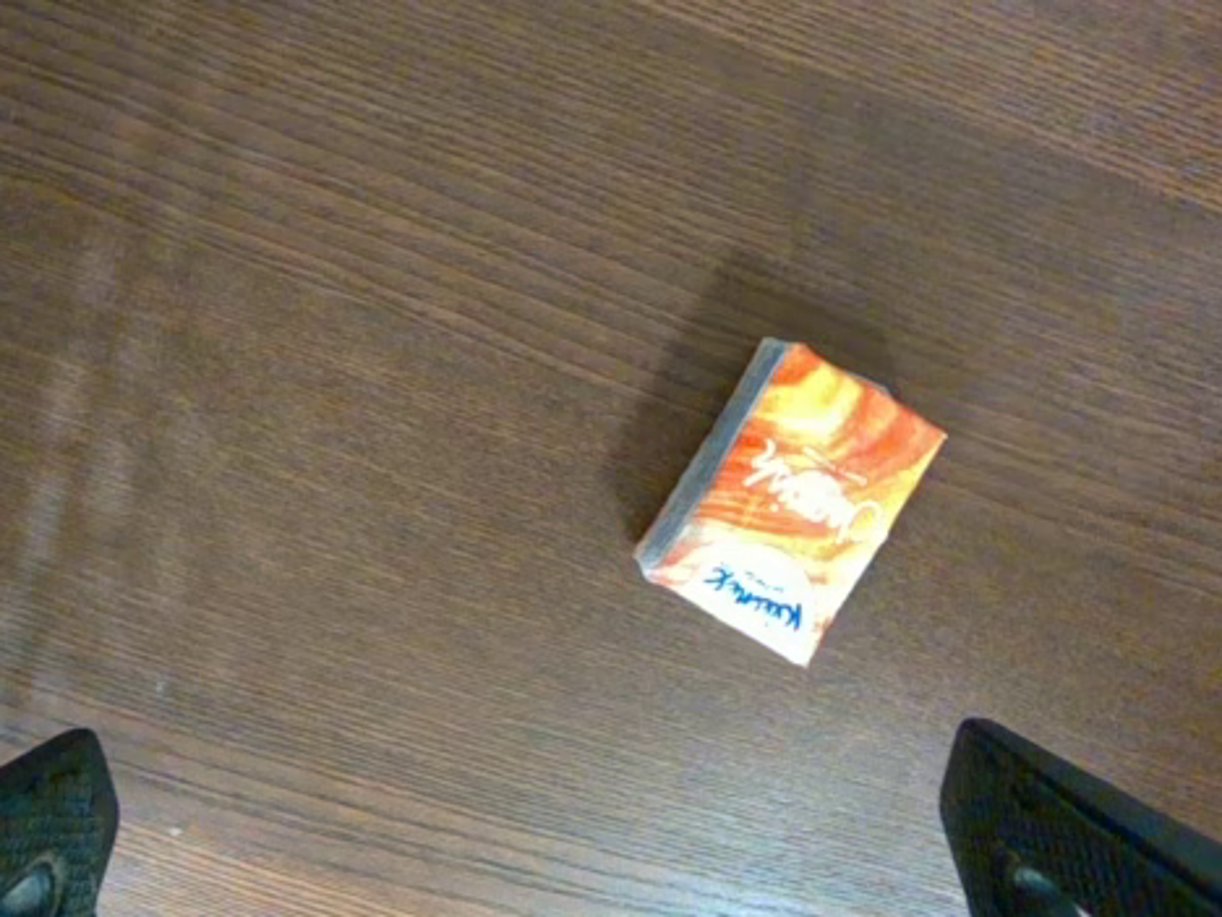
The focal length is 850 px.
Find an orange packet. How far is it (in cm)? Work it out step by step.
Pixel: (768, 534)
Endpoints: (717, 615), (859, 380)
Span in pixels = √((859 − 717)² + (615 − 380)²) = 275 px
Physical span ≈ 7.2 cm
Distance from the camera = focal length × physical span / span in pixels = 850 × 7.2 / 275 = 22.3 cm
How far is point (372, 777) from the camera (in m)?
0.263
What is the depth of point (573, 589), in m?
0.256
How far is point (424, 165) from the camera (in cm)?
24.4
